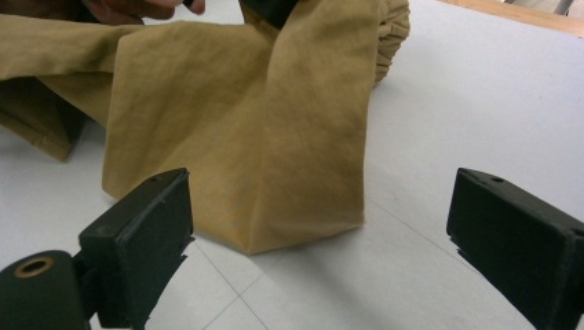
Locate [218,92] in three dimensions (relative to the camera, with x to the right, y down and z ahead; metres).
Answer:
(-0.043, -0.043, 0.177)

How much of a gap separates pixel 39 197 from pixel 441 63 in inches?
13.62

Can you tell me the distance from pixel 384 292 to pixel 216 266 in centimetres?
9.1

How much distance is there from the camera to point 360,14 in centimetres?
11.6

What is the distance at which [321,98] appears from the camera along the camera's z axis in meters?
0.123

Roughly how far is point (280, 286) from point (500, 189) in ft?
0.383

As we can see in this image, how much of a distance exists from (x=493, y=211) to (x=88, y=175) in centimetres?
23.9

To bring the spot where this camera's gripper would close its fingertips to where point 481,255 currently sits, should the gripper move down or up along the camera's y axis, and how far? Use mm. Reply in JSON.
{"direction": "down", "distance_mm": 18}

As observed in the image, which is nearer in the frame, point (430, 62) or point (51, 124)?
point (51, 124)

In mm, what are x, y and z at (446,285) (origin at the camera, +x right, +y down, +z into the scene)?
(81, 63, 155)

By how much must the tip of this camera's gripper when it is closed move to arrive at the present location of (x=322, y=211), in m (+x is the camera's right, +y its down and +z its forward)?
(0.006, 0.015, 0.027)

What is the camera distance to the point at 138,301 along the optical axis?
6.7 cm

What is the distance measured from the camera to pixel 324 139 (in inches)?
4.98

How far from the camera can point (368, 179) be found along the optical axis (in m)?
0.201

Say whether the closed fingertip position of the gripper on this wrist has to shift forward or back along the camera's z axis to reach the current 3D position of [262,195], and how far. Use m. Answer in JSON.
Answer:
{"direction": "forward", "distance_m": 0.026}

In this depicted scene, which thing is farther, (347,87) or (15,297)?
(347,87)

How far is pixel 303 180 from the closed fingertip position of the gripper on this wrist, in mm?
21

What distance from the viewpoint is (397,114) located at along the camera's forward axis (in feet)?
0.793

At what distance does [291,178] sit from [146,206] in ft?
0.234

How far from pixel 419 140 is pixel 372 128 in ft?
0.116

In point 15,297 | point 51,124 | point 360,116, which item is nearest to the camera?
point 15,297

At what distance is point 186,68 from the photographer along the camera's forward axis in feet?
0.558

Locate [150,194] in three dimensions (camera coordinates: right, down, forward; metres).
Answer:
(-0.036, 0.008, 0.077)

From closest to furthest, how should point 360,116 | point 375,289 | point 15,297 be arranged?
1. point 15,297
2. point 360,116
3. point 375,289

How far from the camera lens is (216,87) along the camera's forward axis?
0.575 feet

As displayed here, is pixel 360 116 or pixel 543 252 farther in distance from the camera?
pixel 360 116

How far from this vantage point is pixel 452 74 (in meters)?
0.273
